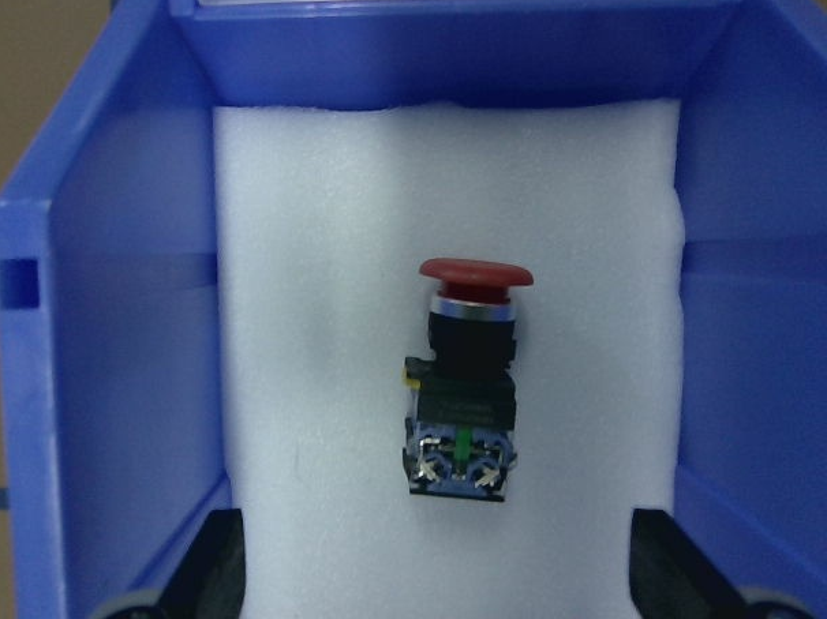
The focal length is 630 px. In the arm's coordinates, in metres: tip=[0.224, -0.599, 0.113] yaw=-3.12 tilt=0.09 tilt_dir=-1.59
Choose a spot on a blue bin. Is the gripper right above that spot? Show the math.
Blue bin: at (107, 247)
Where the gripper would land: (432, 463)
Error right in the image ≈ -0.082 m
Error up in the image ≈ 0.070 m
Image right, in the arm's axes = (cos(yaw), sin(yaw)) = (cos(-3.12), sin(-3.12)) = (-1.000, -0.022)
Image up, in the arm's axes = (-sin(yaw), cos(yaw)) = (0.022, -1.000)
Move = error right * image right + error up * image up = -0.082 * (-1.000, -0.022) + 0.070 * (0.022, -1.000) = (0.084, -0.068) m
Target = tip + move = (0.224, -0.599) + (0.084, -0.068) = (0.308, -0.667) m
Length of the move = sqrt(0.084^2 + (-0.068)^2) = 0.108 m
Lined up (within 0.02 m)? 0.108 >= 0.02, so no
